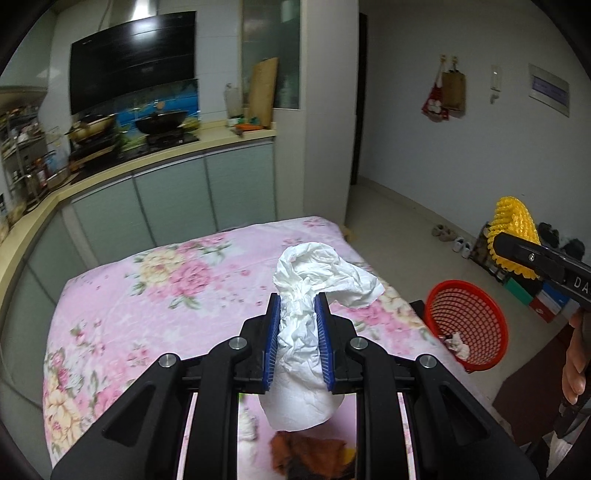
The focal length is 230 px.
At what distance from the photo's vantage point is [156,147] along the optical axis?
3.095 ft

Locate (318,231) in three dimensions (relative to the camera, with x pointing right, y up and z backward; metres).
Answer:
(0.052, 0.030, -0.502)

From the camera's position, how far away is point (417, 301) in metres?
0.53

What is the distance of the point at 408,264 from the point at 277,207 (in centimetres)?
95.3

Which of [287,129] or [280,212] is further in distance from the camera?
[280,212]

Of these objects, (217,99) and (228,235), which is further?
(217,99)

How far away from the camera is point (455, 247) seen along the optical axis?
151.5 centimetres

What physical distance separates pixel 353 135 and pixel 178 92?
3.816 ft

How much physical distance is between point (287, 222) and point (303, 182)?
0.59 metres

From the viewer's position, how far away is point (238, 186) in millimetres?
1172

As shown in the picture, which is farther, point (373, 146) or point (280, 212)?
point (373, 146)

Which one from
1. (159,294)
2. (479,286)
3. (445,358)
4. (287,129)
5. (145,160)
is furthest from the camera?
(479,286)

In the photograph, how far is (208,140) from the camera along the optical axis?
0.98 meters

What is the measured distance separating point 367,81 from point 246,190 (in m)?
1.85

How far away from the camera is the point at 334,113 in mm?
927

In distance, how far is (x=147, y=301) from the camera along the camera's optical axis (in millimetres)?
322

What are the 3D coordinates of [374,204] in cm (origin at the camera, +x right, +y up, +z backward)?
(78.2, 40.1, -211.1)

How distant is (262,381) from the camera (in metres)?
0.06

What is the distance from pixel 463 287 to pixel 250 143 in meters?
1.10

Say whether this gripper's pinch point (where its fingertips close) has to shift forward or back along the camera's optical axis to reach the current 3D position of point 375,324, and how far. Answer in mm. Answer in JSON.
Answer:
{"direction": "forward", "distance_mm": 174}

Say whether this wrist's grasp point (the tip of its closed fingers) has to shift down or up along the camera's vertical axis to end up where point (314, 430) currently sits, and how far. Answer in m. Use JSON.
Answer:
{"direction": "down", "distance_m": 0.173}

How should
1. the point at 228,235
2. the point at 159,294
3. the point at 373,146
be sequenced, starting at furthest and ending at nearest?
the point at 373,146, the point at 228,235, the point at 159,294

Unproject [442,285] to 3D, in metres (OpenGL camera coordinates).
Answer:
(0.295, -0.080, -0.381)

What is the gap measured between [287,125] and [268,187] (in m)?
0.40

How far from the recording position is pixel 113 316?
0.929 feet

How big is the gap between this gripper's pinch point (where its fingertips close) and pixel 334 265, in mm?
33

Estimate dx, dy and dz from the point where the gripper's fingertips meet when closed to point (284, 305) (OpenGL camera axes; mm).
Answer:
(-5, 3, 13)
